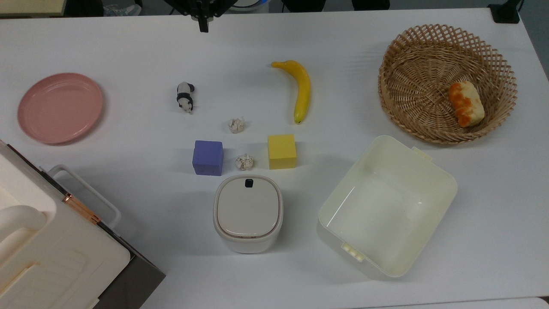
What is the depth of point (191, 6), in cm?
61.9
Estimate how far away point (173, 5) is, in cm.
62.5
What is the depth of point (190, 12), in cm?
64.7
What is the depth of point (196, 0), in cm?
61.5
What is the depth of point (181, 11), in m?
0.638
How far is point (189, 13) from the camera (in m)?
0.648
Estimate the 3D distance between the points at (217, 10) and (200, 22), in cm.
4.6
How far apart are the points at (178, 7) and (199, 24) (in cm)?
5.2
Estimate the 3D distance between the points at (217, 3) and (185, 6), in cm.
5.3
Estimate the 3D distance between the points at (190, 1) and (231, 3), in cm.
6.5
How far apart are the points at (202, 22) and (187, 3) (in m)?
0.039
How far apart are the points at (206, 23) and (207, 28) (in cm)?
1.2
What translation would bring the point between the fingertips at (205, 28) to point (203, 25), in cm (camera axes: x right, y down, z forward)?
0.0, 0.0, -1.1
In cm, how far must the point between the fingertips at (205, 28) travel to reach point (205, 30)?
1.3
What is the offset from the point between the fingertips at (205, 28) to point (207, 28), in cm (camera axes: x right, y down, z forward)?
0.7, 0.5, -1.6
